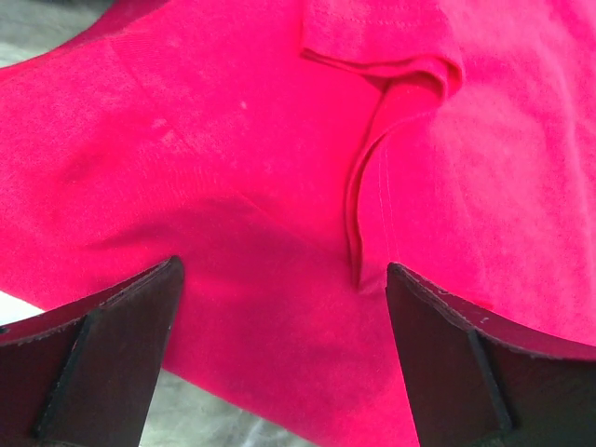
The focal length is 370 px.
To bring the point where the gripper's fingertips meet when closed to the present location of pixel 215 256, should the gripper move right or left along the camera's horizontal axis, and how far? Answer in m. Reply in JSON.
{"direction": "left", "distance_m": 0.029}

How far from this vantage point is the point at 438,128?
18.3 centimetres

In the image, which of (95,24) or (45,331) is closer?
(45,331)

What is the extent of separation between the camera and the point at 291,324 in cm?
16.9

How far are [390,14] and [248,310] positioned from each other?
14.7 cm

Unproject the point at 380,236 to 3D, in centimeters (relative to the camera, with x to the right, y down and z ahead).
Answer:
(4.0, 0.5, 17.6)

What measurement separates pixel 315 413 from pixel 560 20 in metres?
0.245

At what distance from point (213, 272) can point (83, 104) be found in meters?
0.082

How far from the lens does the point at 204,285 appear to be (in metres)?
0.158

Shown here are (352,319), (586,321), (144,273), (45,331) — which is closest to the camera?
(45,331)

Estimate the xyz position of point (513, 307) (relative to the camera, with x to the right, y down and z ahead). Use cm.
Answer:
(12.4, 4.7, 20.6)

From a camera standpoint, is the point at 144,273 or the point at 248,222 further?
the point at 248,222

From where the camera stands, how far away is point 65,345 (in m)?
0.076

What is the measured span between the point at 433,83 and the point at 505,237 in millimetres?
96

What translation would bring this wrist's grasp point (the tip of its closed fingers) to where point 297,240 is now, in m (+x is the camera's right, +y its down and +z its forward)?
(0.006, -0.011, 0.017)

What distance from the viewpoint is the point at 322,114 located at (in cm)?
16.6

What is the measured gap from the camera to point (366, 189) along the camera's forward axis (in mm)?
171

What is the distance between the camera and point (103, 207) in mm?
139

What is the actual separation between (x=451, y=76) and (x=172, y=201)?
0.137m

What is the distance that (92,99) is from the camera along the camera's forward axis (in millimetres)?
135

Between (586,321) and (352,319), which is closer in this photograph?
(352,319)

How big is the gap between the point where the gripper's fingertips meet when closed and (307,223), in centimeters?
2.7

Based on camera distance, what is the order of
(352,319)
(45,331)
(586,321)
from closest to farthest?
(45,331), (352,319), (586,321)

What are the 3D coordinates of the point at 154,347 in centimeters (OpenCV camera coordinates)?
(-4.8, 4.1, 12.3)

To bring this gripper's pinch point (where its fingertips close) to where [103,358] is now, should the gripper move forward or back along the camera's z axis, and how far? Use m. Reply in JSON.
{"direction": "back", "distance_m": 0.058}

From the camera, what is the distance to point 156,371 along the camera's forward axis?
12.5cm

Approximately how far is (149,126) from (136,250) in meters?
0.050
